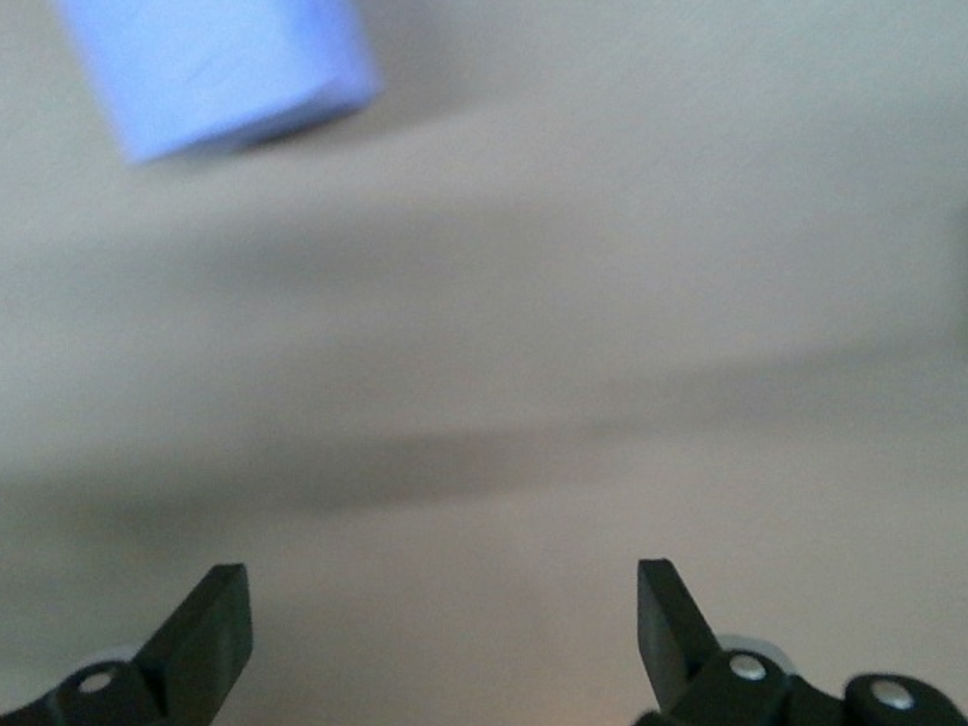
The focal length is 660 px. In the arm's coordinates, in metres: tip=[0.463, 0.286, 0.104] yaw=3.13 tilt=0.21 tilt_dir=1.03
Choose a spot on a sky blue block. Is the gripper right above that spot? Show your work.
Sky blue block: pixel (218, 33)
Spot straight below the gripper: (488, 401)
Error right in the picture ≈ -0.066 m
Error up in the picture ≈ 0.130 m
Picture right, in the arm's axes = (cos(yaw), sin(yaw)) = (cos(3.13), sin(3.13)) = (-1.000, 0.012)
Picture up, in the arm's axes = (-sin(yaw), cos(yaw)) = (-0.012, -1.000)
Move = error right · picture right + error up · picture up = -0.066 · (-1.000, 0.012) + 0.130 · (-0.012, -1.000) = (0.064, -0.131) m
New position = tip + move = (0.463, 0.286) + (0.064, -0.131) = (0.527, 0.155) m
Distance to move = √(0.064² + (-0.131)²) = 0.146 m
Lined up (within 0.02 m)? 0.146 ≥ 0.02, so no
